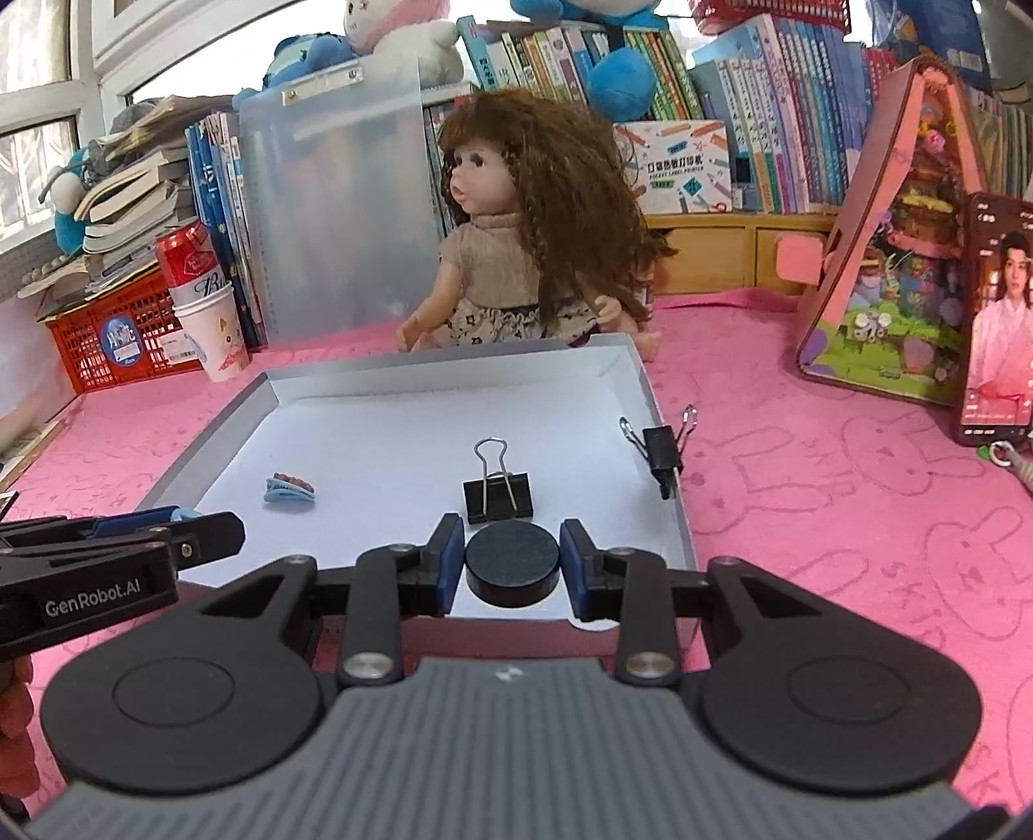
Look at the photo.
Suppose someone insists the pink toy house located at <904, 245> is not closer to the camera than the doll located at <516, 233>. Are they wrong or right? wrong
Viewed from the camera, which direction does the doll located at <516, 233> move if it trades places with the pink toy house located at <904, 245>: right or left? right
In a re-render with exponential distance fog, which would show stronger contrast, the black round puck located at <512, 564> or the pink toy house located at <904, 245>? the black round puck
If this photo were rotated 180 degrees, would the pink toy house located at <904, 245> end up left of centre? yes
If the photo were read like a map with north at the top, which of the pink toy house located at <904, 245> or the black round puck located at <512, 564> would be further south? the black round puck
